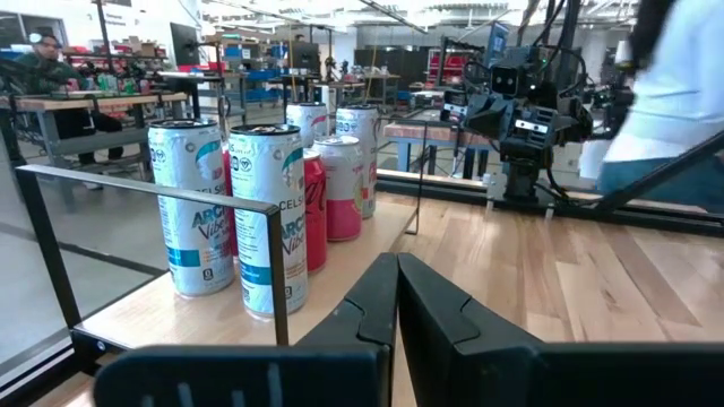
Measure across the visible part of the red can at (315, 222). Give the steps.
Real size ≈ 12.6 cm
Endpoints: (314, 151), (317, 271)
Size in pixels = √((317 - 314)² + (271 - 151)²) = 120 px
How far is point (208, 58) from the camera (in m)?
4.378
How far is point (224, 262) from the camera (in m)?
0.346
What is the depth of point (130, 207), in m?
3.135
